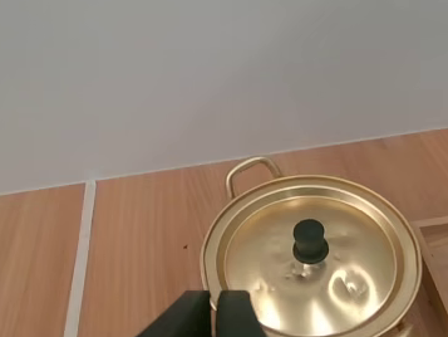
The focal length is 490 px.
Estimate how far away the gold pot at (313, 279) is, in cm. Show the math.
True size ≈ 16.6 cm
Opposite edges: (207, 237), (416, 297)
Apparent size = √((416 - 207)² + (297 - 237)²) = 217 px
Depth = focal length · true size / apparent size = 490 · 16.6 / 217 = 37.5 cm
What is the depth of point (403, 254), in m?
0.374
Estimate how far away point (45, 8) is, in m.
0.416
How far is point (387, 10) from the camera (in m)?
0.461
